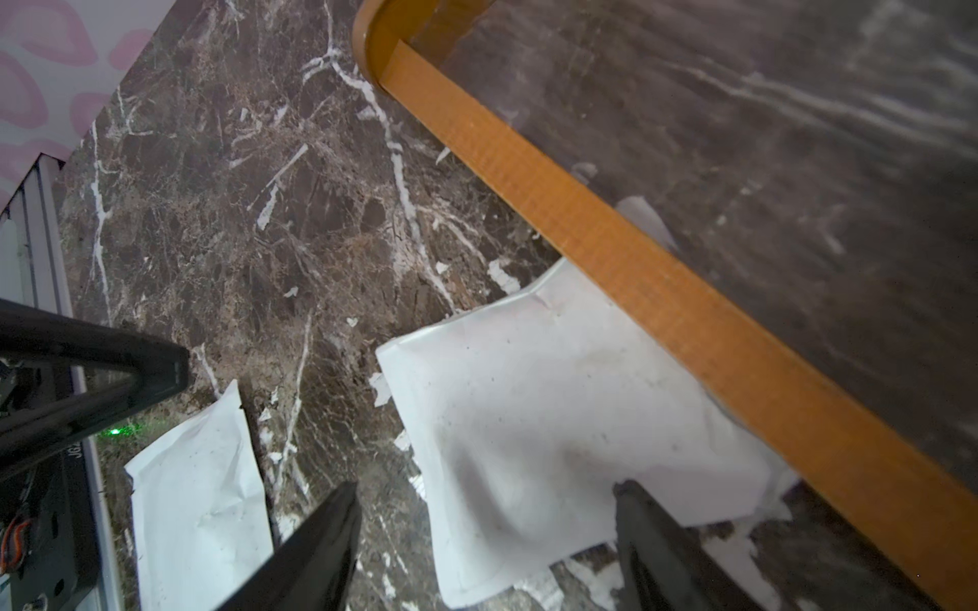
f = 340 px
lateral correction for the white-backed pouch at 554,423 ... right by 2.3 cm
